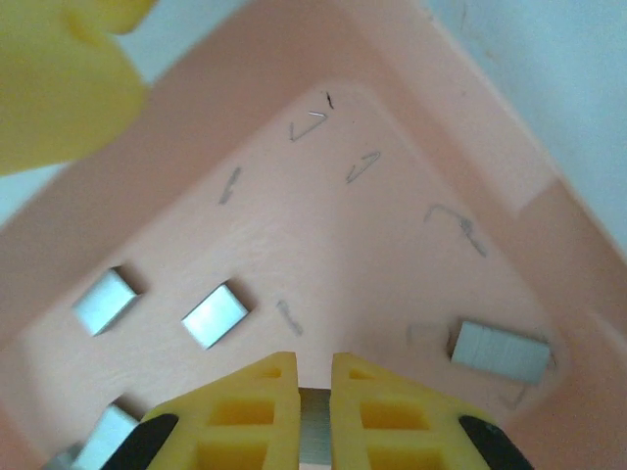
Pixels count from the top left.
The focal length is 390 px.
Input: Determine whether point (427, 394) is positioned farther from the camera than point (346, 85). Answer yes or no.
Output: No
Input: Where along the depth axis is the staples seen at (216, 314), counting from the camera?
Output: Its depth is about 11.8 cm.
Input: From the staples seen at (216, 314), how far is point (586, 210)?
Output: Estimated: 11.3 cm.
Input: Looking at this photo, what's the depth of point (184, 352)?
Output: It's 12.5 cm away.
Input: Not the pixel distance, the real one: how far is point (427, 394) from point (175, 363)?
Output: 8.7 cm or so.
